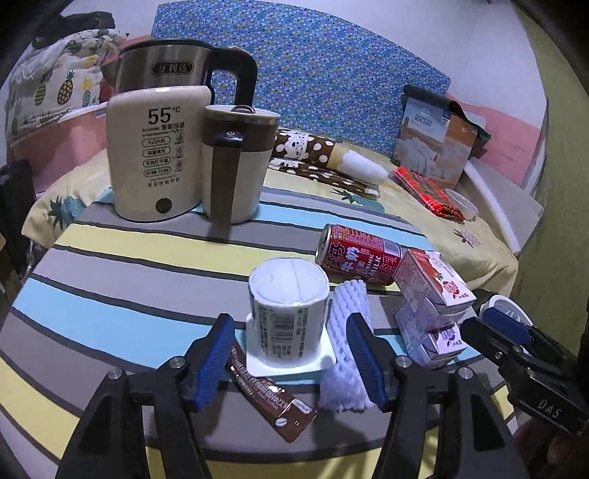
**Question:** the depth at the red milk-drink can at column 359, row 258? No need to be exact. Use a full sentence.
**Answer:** Seen from the camera, the red milk-drink can at column 359, row 258 lies at a depth of 9 inches.

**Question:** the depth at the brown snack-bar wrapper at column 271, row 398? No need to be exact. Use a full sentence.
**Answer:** Seen from the camera, the brown snack-bar wrapper at column 271, row 398 lies at a depth of 5 inches.

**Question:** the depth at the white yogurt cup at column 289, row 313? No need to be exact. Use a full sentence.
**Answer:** Seen from the camera, the white yogurt cup at column 289, row 313 lies at a depth of 4 inches.

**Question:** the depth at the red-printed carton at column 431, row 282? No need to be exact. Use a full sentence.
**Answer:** Seen from the camera, the red-printed carton at column 431, row 282 lies at a depth of 6 inches.

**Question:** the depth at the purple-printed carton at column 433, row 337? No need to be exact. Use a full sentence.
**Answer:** Seen from the camera, the purple-printed carton at column 433, row 337 lies at a depth of 6 inches.

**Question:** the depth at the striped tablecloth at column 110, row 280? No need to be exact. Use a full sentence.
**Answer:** Seen from the camera, the striped tablecloth at column 110, row 280 lies at a depth of 6 inches.

